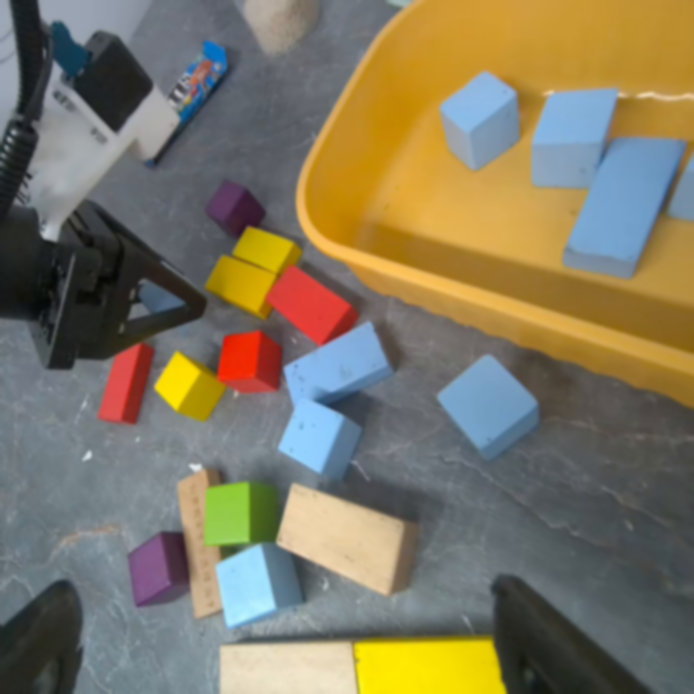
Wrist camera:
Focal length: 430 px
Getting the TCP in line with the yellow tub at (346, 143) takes 1 inch to the right and 3 inches up.
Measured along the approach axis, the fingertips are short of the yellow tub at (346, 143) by 8 inches.
